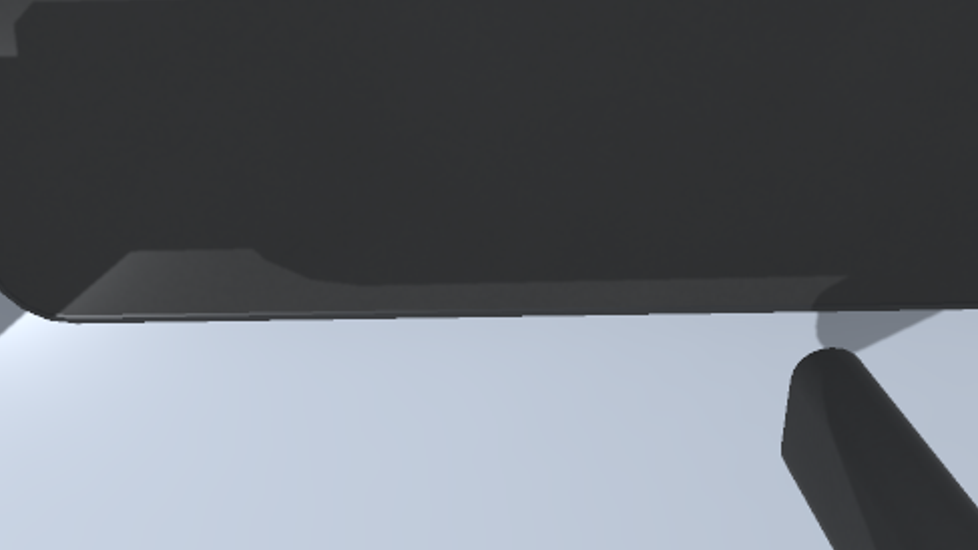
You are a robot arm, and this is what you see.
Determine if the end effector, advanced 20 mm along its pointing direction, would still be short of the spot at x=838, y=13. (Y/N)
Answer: N
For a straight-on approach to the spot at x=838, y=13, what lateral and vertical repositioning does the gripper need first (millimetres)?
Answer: Go 55 mm to the right and 44 mm up.
